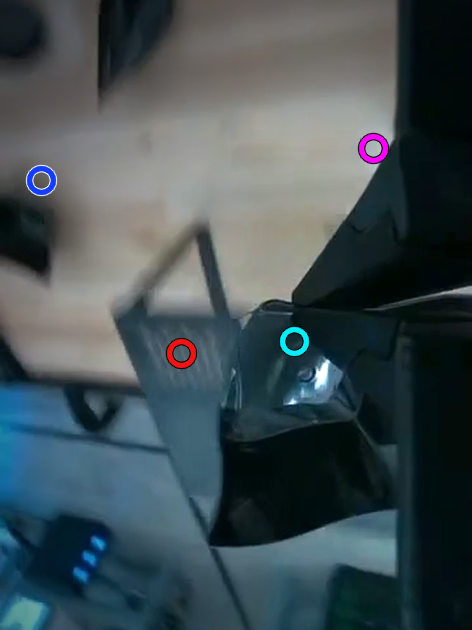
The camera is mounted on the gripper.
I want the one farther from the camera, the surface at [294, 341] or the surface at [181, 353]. the surface at [181, 353]
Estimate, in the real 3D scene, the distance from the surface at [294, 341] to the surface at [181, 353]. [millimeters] about 178 mm
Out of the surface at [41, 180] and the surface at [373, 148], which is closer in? the surface at [373, 148]
